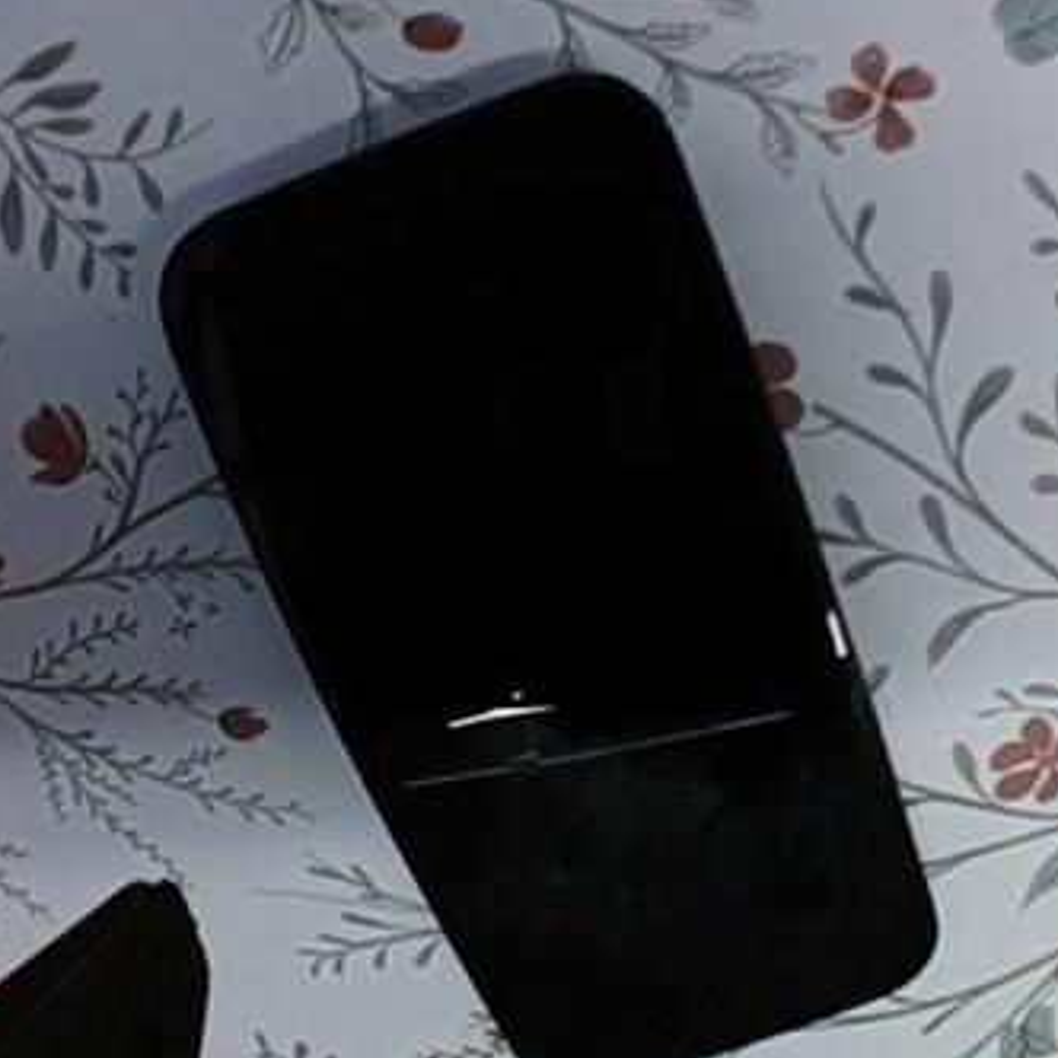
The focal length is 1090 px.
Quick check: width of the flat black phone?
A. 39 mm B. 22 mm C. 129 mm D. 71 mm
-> D.
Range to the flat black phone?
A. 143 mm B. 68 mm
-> A.
